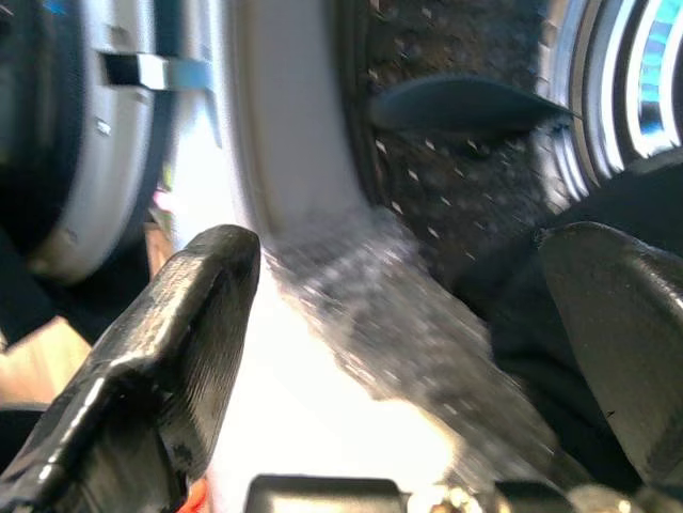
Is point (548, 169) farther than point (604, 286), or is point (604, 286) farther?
point (548, 169)

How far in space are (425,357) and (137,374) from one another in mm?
127

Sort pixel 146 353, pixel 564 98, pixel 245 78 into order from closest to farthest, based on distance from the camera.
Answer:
pixel 146 353
pixel 245 78
pixel 564 98

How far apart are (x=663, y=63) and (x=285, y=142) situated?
535 millimetres

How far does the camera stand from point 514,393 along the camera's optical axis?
0.537 feet

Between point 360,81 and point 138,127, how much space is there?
144 mm

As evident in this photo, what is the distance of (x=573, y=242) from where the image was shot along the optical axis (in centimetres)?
8.9

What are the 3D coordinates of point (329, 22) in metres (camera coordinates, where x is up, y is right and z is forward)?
(0.133, -0.007, 0.257)

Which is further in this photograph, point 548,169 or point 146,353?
point 548,169

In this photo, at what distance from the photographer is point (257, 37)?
0.741 ft

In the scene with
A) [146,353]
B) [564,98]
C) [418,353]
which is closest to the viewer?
[146,353]

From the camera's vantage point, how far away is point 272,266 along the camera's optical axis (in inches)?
8.32

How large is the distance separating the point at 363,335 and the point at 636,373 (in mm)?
105

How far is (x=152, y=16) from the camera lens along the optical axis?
21.8 cm

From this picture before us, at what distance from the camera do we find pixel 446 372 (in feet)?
0.529

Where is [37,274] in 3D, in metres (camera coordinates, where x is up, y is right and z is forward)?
(-0.016, -0.207, 0.297)

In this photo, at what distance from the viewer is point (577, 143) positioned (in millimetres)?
576

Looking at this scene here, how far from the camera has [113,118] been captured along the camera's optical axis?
0.232m

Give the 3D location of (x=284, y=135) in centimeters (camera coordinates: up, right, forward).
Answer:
(6.3, -3.2, 24.1)

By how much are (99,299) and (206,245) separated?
0.929 ft

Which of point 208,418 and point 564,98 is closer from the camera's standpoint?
point 208,418

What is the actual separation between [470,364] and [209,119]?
0.578 feet

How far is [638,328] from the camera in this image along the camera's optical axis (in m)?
0.071
